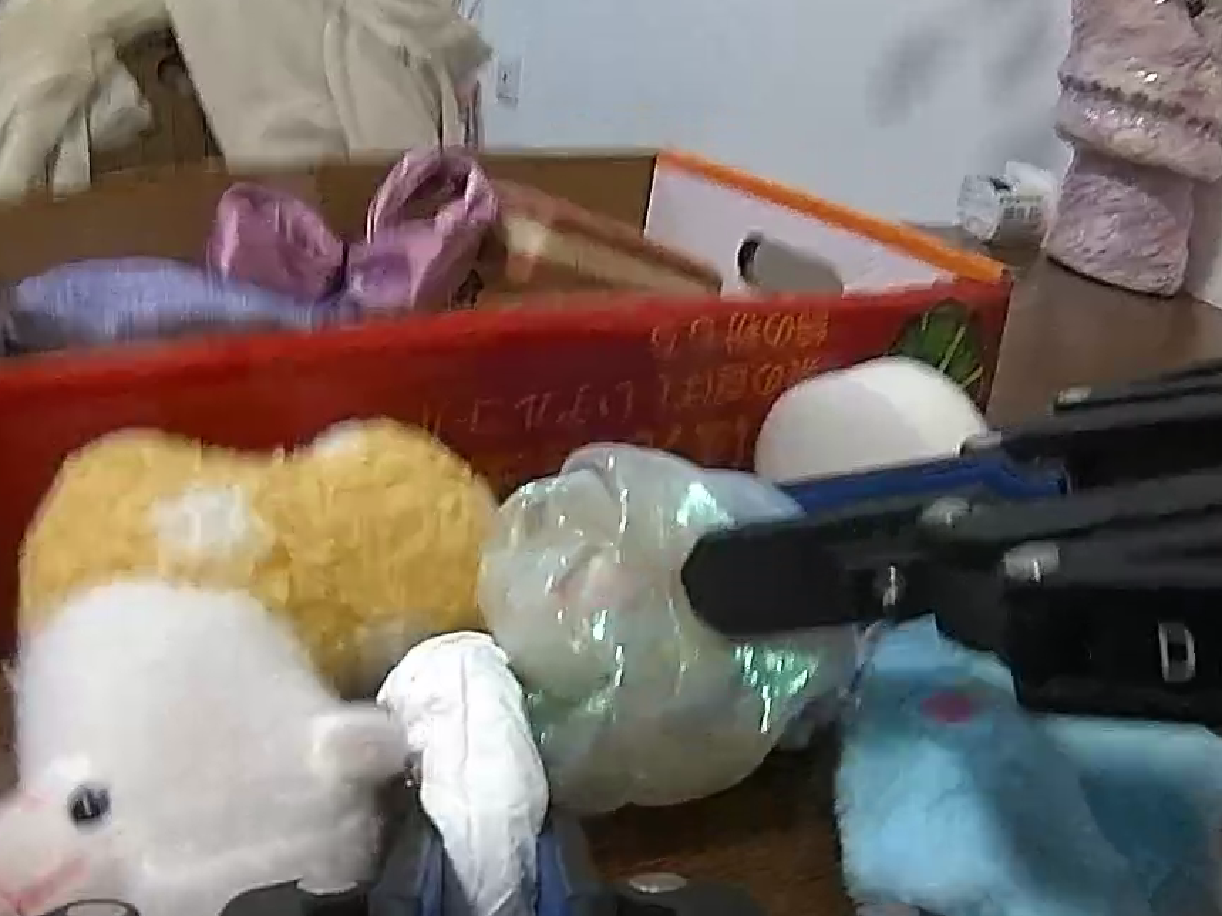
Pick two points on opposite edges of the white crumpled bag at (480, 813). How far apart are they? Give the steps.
True span ≈ 1.6 cm
Endpoints: (430, 823), (549, 800)
Span in the image = √((549 - 430)² + (823 - 800)²) = 121 px
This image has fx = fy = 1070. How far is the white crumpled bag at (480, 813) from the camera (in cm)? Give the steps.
Depth = focal length × true span / span in the image = 1070 × 1.6 / 121 = 14.1 cm
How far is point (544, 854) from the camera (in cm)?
13.1
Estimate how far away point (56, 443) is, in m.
0.212
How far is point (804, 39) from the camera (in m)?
1.050
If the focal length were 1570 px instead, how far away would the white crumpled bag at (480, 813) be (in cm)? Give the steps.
Depth = focal length × true span / span in the image = 1570 × 1.6 / 121 = 20.8 cm
